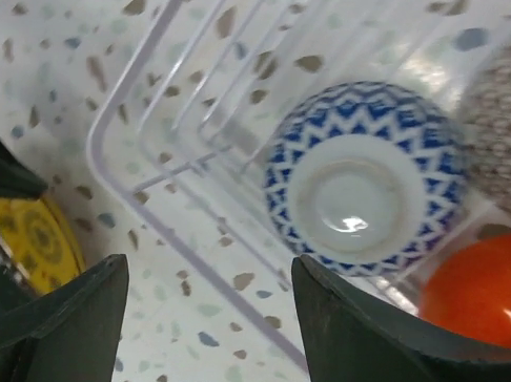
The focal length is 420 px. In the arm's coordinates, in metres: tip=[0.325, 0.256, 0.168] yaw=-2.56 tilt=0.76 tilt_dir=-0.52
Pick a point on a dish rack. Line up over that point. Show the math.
Dish rack: pixel (251, 35)
Where the gripper would land: (275, 209)
Offset right in the image ~ -0.036 m
Offset up in the image ~ 0.105 m
Image right, in the arm's axes = (cos(yaw), sin(yaw)) = (cos(-2.56), sin(-2.56)) = (-0.836, -0.549)
Image up, in the arm's axes = (-sin(yaw), cos(yaw)) = (0.549, -0.836)
Move = offset right * image right + offset up * image up = -0.036 * (-0.836, -0.549) + 0.105 * (0.549, -0.836) = (0.088, -0.068) m
Goal = tip + move = (0.325, 0.256) + (0.088, -0.068) = (0.413, 0.188) m
Length of the move = sqrt(0.088**2 + (-0.068)**2) = 0.111 m
Lined up before the move (within 0.02 m)? 0.111 >= 0.02, so no
